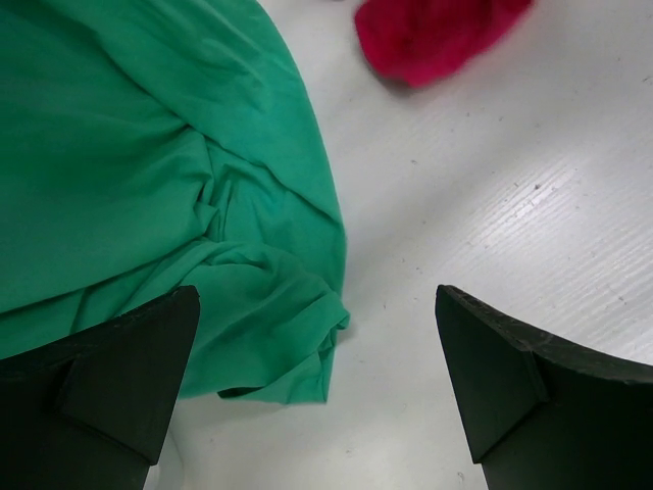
Aligning the TCP with the green garment @ 154,184 requires a shift to the left.
In the pointing direction, the distance still to close between the jaws and the green garment @ 154,184 is 0.12 m.
